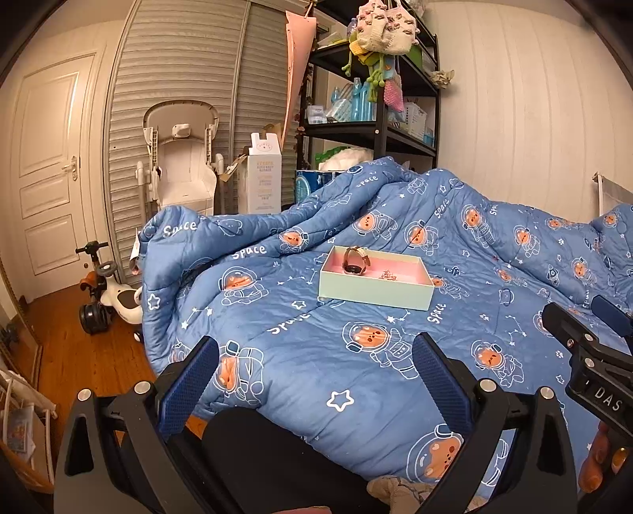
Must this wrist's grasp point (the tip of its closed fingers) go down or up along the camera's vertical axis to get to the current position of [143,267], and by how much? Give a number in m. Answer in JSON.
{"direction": "up", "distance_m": 0.033}

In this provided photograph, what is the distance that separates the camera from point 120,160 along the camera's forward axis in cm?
95.8

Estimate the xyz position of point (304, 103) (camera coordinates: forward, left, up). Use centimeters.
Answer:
(104.1, 6.1, 83.5)

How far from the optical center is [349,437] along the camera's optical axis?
189mm

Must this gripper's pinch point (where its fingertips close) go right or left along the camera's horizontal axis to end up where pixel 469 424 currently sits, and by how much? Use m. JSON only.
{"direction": "right", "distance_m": 0.049}

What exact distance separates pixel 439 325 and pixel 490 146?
1423mm

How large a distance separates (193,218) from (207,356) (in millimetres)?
399

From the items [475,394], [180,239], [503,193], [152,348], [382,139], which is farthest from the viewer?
[503,193]

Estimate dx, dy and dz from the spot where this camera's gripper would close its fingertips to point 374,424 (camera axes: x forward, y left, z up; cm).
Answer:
(6.3, -5.7, -11.8)

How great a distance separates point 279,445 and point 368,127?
40.85 inches

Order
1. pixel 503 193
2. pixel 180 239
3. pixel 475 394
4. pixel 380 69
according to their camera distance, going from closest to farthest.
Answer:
pixel 475 394 → pixel 180 239 → pixel 380 69 → pixel 503 193

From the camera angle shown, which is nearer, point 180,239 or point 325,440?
point 325,440

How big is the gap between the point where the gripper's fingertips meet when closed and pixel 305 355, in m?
0.16

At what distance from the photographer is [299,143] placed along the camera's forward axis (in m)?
1.14

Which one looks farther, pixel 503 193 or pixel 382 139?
pixel 503 193

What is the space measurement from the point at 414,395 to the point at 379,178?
61.6cm

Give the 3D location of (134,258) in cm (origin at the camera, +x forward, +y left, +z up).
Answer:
(42.2, 39.5, 1.6)

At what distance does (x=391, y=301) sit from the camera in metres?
0.40

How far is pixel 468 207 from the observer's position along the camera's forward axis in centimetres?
59.0

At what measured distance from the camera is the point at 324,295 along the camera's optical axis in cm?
42.2

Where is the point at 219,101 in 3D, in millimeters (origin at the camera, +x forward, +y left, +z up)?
(1258, 649, 1111)

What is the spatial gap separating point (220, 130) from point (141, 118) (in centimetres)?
56.9

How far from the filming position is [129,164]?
39.55 inches

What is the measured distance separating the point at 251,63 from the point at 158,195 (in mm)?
1195

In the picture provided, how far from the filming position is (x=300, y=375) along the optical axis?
248 mm

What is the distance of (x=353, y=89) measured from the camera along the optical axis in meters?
0.89
